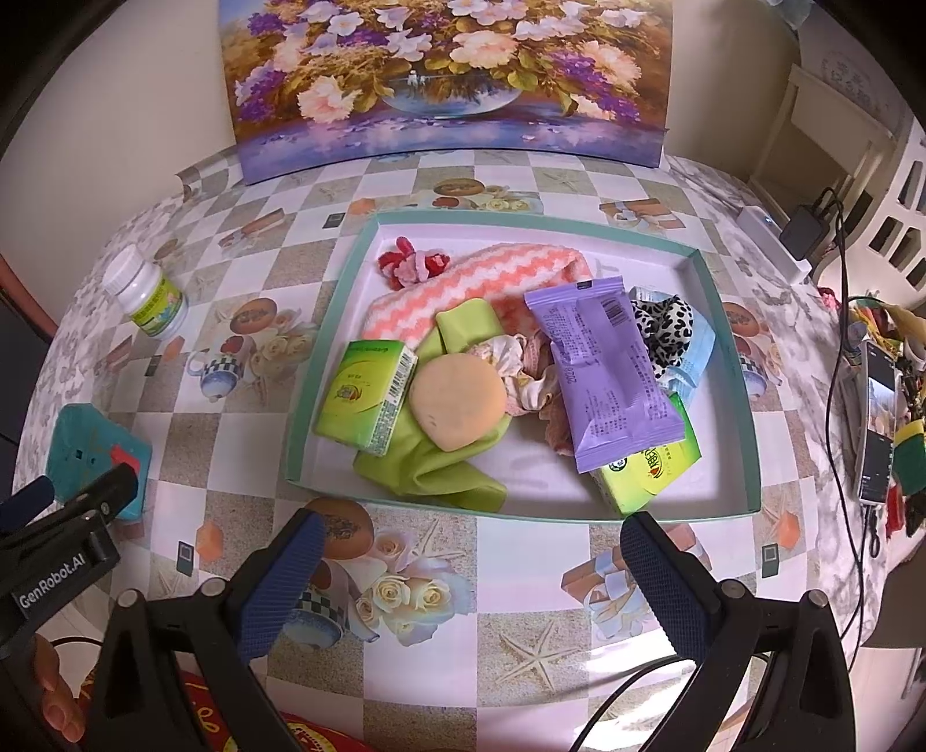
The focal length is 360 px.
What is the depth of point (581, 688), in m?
0.154
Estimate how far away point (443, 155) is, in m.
0.362
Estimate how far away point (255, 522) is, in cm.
20.0
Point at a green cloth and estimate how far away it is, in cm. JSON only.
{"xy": [452, 469], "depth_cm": 19.2}
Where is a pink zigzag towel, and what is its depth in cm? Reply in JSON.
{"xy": [521, 272], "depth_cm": 22.5}
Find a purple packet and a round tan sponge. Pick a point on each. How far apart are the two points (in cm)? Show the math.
Purple packet: at (614, 371), depth ≈ 17.1 cm
Round tan sponge: at (458, 400), depth ≈ 18.1 cm
Offset in the image plane ≈ 8.1 cm
Depth offset = 18.1 - 17.1 = 1.0 cm
Distance = √(offset in the image plane² + depth offset²) = √(8.1² + 1.0²) = 8.2 cm
